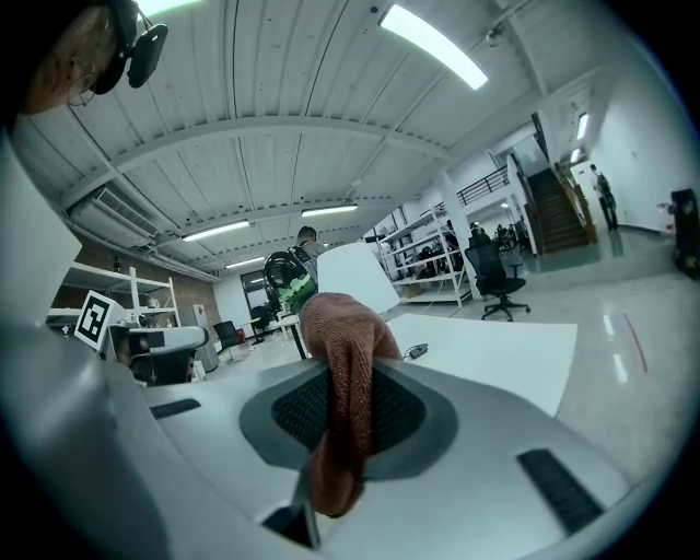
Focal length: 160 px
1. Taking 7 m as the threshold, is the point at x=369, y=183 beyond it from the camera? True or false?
False.
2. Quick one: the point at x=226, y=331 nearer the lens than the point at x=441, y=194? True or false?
False.
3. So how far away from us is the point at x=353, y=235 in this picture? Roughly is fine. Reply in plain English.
Looks like 5.6 m.
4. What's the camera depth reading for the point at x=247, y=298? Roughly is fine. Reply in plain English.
About 4.8 m from the camera.
